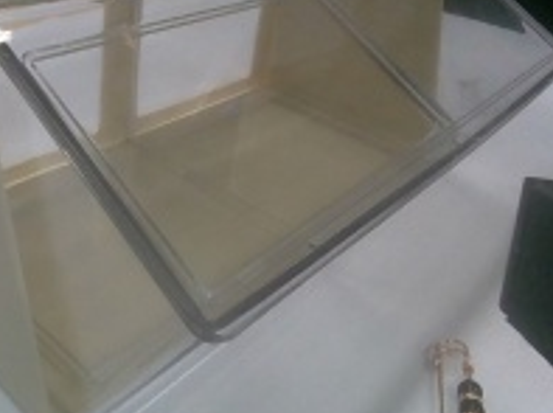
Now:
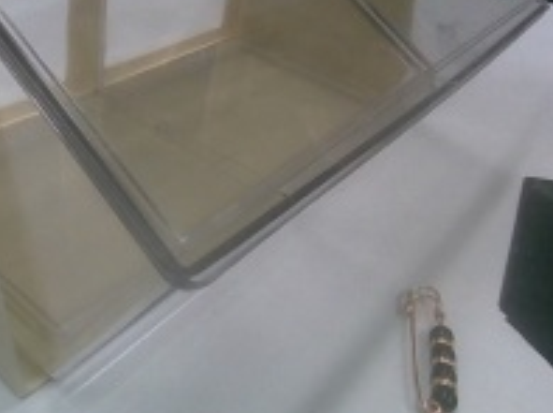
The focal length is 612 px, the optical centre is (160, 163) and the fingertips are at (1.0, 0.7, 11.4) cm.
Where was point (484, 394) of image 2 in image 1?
out of view
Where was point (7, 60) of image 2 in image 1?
[42, 119]
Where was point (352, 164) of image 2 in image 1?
[380, 215]
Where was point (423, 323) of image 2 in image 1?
[451, 377]
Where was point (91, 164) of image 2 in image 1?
[120, 217]
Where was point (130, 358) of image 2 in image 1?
[158, 406]
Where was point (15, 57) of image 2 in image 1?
[50, 116]
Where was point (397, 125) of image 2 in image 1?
[423, 177]
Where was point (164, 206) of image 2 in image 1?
[189, 259]
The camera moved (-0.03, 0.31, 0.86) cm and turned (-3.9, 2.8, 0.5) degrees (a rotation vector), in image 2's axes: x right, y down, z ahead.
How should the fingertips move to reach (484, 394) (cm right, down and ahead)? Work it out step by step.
Same point in image 1: out of view, so can't triangulate
Depth by eye ≈ 19.6 cm
Right of the camera ≈ 10.5 cm
Down from the camera ≈ 7.5 cm
From the fingertips = (right, down, depth) - fingertips = (10.5, 7.5, 19.6) - (1.0, 0.7, 11.4) = (9.5, 6.8, 8.2) cm
If I closed now, would that point be between the fingertips? no
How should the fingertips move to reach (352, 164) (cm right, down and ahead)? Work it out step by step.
Same point in image 1: (380, 215)
Lens distortion: small
Corrected for the turn = (380, 215) rotated by (3.9, -2.8, -0.5) degrees = (346, 171)
Shift in y = 171 - 164 = 7 px, too small to triangulate
Depth by eye ≈ 15.5 cm
Right of the camera = (x - centre x) × depth / focal length = (352 - 160) × 15.5 / 612 = 4.9 cm
Down from the camera = (y - centre y) × depth / focal length = (164 - 163) × 15.5 / 612 = 0.0 cm
From the fingertips = (right, down, depth) - fingertips = (4.9, 0.0, 15.5) - (1.0, 0.7, 11.4) = (3.9, -0.7, 4.1) cm
If I closed now, would that point be between the fingertips? no
